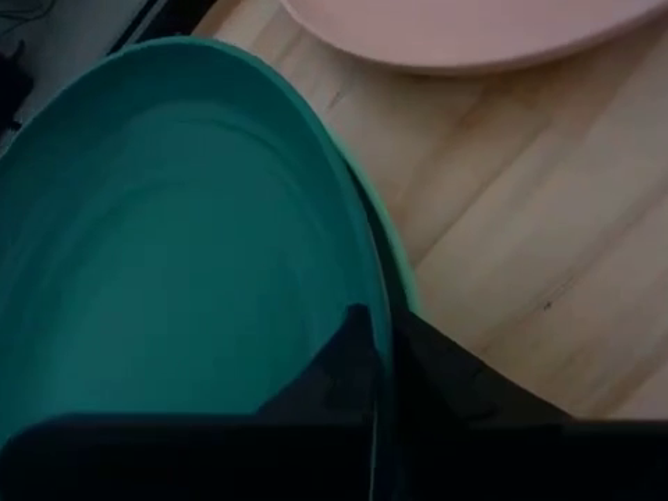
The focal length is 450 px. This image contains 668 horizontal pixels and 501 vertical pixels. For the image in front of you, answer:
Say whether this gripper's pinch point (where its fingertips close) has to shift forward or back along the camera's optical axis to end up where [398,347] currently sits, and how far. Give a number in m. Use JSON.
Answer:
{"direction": "back", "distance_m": 0.020}

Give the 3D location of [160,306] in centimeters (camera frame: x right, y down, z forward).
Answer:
(-6.5, 2.1, 17.1)

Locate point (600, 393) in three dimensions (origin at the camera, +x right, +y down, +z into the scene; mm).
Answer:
(74, 40, 121)

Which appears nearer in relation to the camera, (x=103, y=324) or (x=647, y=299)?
(x=647, y=299)

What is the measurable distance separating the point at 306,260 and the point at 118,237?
3.61 inches

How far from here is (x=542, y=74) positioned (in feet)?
0.489

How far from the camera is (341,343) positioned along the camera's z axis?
83 mm

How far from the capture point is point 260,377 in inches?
5.73

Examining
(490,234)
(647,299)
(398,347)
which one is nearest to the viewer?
(398,347)

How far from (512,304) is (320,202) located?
0.066 metres

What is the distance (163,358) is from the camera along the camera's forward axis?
0.166 m

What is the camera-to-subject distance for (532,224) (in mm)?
139

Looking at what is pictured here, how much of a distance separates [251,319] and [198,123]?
0.252 feet

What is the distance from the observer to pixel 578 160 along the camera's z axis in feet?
0.453

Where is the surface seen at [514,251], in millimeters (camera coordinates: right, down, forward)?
(57, 0, 139)

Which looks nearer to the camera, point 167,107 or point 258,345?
point 258,345

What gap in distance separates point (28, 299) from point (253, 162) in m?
0.124

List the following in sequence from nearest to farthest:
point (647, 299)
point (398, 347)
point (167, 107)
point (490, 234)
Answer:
point (398, 347) → point (647, 299) → point (490, 234) → point (167, 107)

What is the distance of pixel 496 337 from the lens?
0.444 ft

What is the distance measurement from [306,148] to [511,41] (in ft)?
0.277

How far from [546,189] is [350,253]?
6.7cm

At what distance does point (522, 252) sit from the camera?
0.453 feet

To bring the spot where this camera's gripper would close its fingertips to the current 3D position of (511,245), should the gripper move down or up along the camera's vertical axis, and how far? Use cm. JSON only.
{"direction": "up", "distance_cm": 2.2}

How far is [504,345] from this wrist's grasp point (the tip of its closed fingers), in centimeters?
4.6

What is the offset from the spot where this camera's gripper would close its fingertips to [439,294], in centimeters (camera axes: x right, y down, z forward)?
(2.0, -0.6, 3.6)

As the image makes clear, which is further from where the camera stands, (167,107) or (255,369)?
(167,107)

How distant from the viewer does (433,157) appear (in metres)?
0.157
